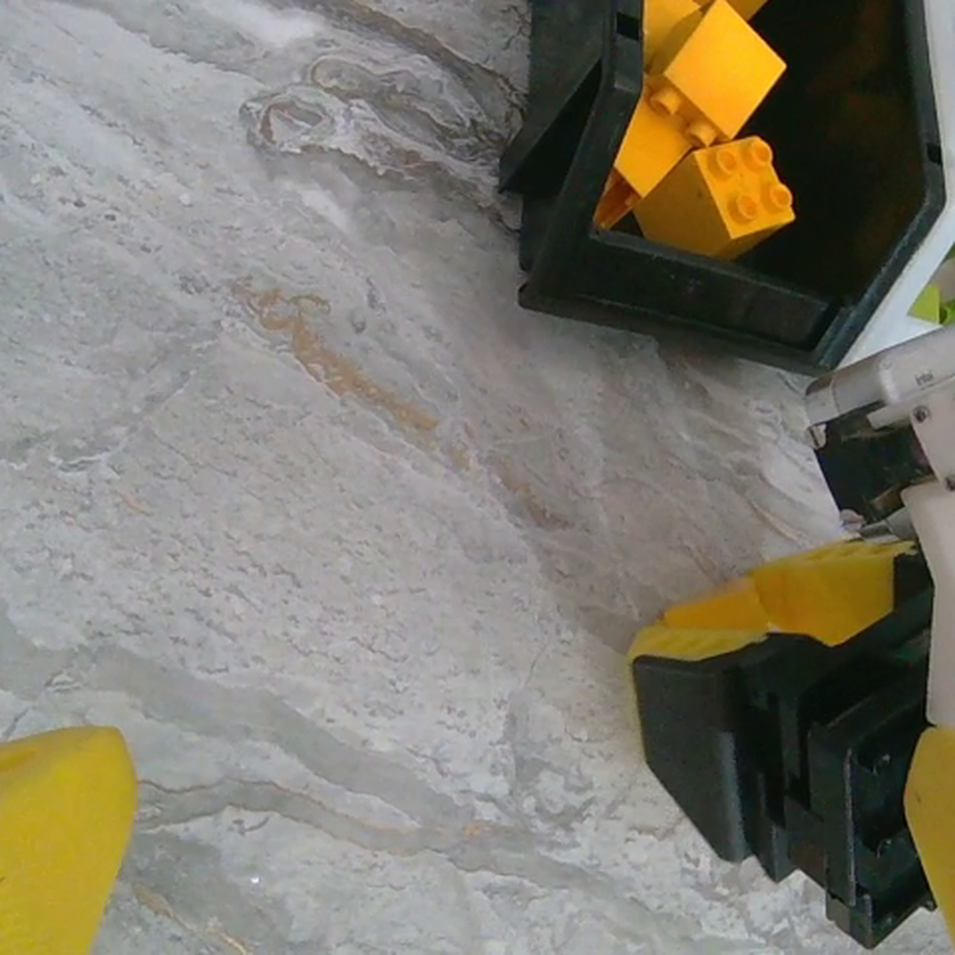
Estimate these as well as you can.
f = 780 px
[request] How much more forward travel do the fingers need to be level with the black bin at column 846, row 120, in centimetres? Tell me briefly.
[reply] It's 22.3 centimeters.
[request] Please say whether the black bin lies to the right of the robot's hand. Yes or no?
[reply] Yes
[request] In the approach direction, what's the distance between the fingertips and the orange-yellow lego at column 723, row 203, in centimetres? Tell me briefly.
[reply] About 19.9 centimeters, forward only.
[request] Should the TCP slide left or right to align with the orange-yellow lego at column 723, row 203? Tell me briefly.
[reply] Easy: right.
